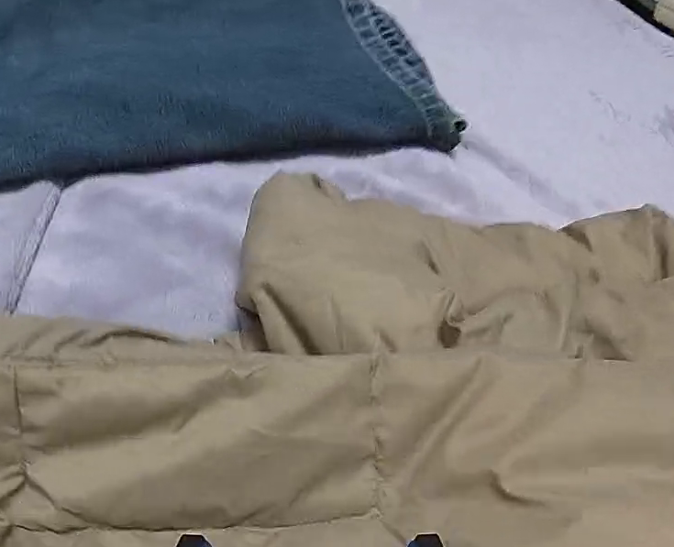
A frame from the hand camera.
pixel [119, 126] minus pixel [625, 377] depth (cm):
13.1
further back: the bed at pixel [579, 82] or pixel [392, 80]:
bed at pixel [579, 82]
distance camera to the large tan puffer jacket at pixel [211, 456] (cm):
13.6
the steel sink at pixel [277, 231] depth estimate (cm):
not in the image
